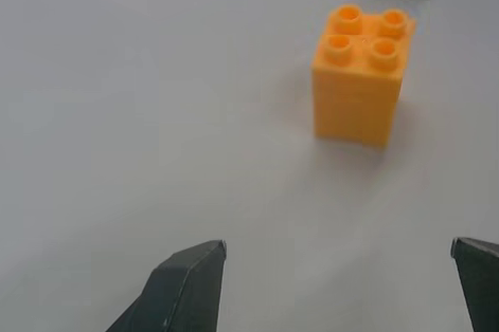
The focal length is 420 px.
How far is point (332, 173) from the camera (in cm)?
16.3
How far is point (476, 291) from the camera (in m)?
0.090
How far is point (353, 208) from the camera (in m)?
0.154
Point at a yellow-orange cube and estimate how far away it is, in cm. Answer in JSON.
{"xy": [359, 72], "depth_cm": 14.2}
